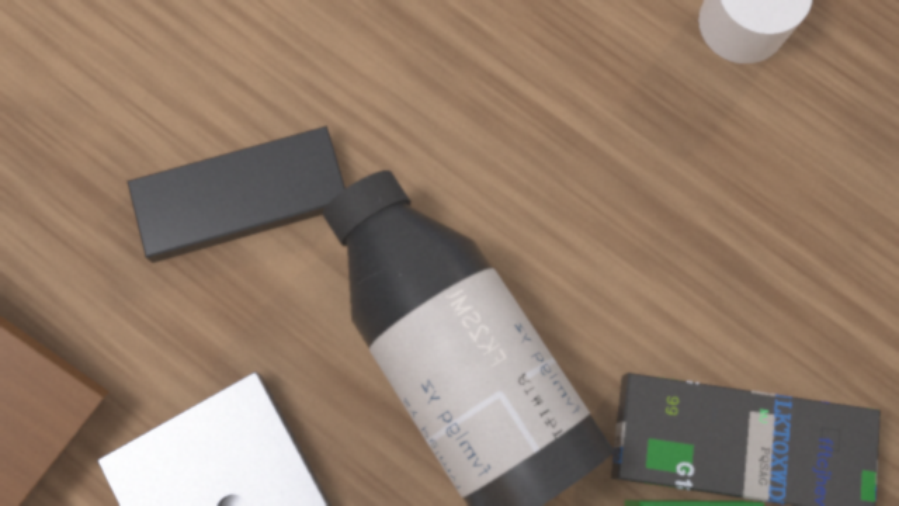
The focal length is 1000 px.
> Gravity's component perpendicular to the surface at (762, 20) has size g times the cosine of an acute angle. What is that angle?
0 deg.
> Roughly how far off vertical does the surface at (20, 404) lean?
73 deg.
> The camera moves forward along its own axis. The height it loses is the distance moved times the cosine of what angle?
12 deg.
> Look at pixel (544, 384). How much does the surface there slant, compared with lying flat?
38 deg.
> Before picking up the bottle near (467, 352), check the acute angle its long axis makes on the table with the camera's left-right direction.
57 deg.
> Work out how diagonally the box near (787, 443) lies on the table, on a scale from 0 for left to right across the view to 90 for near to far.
8 deg.
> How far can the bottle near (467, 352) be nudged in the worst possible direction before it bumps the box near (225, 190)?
0.004 metres.
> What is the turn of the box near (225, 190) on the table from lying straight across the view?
17 deg.
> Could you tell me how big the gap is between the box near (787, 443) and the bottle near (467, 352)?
0.007 metres.
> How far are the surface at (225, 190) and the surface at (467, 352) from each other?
0.119 metres.
